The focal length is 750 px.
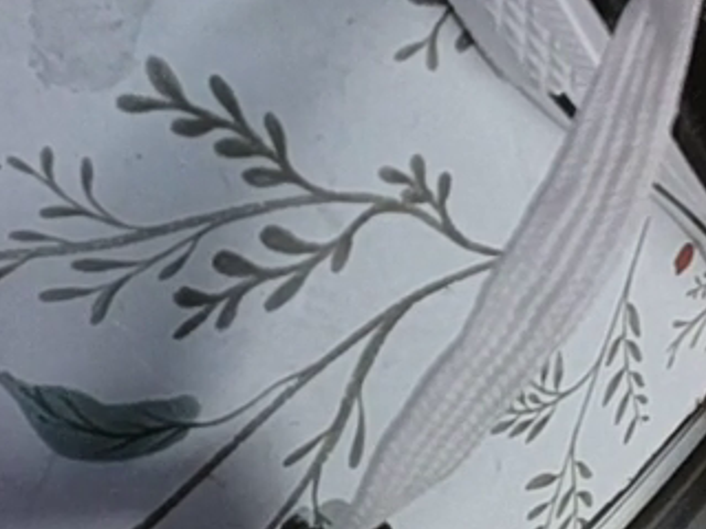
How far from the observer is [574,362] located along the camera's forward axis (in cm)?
14.2

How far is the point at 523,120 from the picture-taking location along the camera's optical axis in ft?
0.416

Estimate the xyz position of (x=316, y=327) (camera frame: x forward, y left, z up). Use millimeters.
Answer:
(110, 5, -9)

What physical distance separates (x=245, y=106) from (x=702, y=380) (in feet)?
0.429

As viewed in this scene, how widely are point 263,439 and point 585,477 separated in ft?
0.248

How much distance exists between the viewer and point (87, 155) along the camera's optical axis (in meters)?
0.090

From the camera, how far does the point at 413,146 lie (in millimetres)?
116

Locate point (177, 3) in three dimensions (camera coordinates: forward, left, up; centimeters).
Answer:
(9.3, 2.3, 3.4)

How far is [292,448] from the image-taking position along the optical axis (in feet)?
0.364

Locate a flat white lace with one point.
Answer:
(583, 206)

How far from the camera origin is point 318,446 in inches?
4.47

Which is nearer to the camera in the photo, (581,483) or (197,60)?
(197,60)

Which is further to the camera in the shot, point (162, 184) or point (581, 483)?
point (581, 483)

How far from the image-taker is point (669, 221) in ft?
0.502

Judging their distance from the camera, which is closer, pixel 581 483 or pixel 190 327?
pixel 190 327

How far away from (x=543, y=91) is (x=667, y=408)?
87mm

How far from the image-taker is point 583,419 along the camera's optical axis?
0.478 feet
